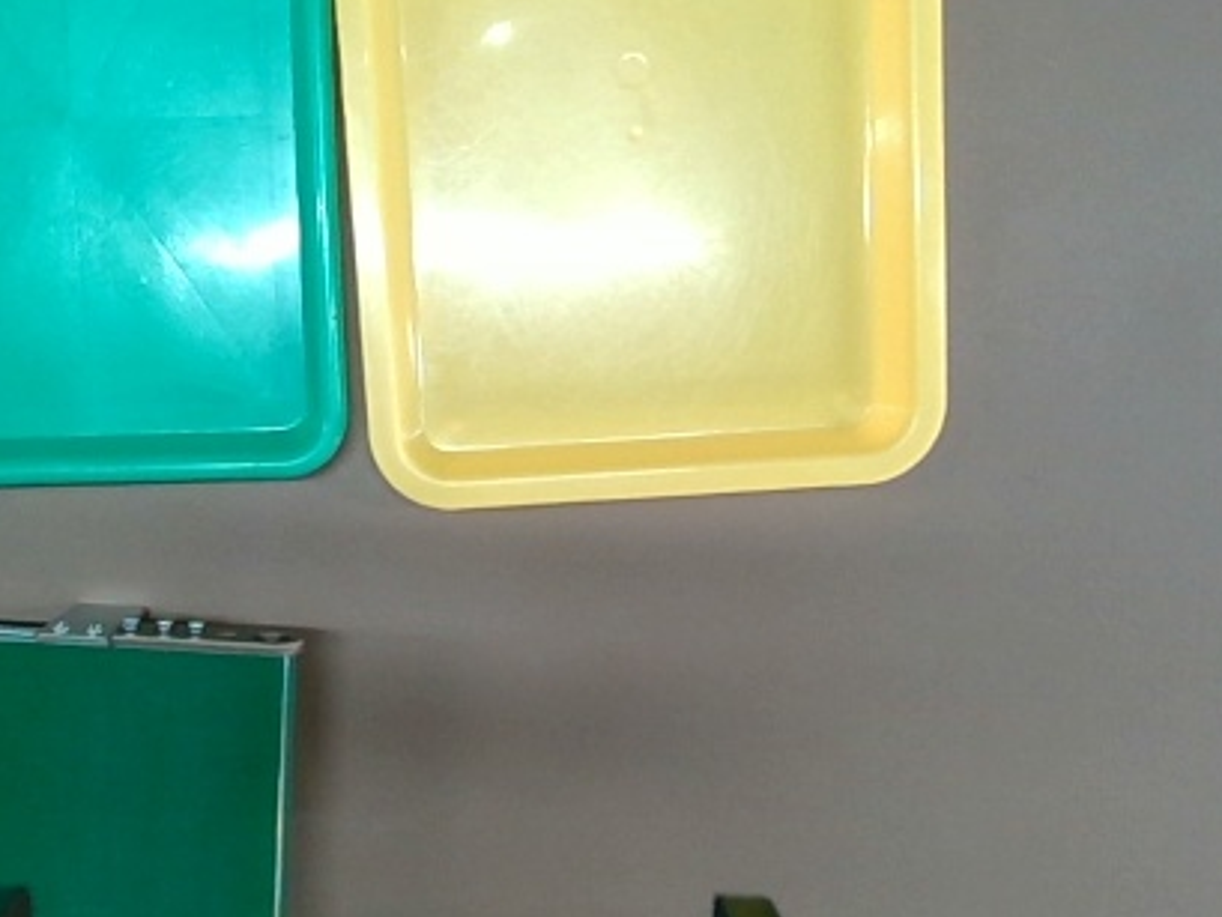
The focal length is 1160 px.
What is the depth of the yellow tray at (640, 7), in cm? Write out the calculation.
Physical span ≈ 26.4 cm
Edges: (347, 145), (939, 140)
Apparent span = √((939 - 347)² + (145 - 140)²) = 592 px
Distance = focal length · physical span / apparent span = 1160 · 26.4 / 592 = 51.7 cm
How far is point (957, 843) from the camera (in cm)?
58.4
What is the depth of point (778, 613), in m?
0.57
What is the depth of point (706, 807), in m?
0.58
